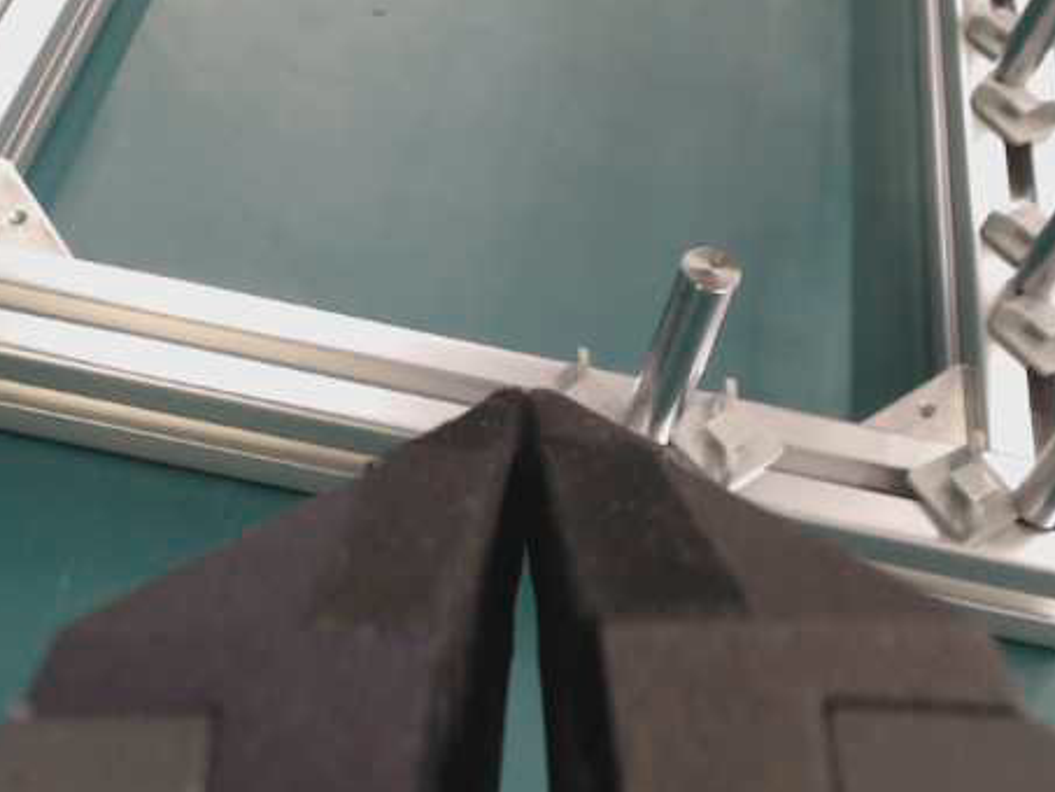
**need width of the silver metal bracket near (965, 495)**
0.7 inches

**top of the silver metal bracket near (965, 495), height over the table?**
1.2 inches

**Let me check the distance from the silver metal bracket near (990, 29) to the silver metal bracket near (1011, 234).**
3.1 inches

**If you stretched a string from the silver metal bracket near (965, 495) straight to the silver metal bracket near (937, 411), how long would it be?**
1.4 inches

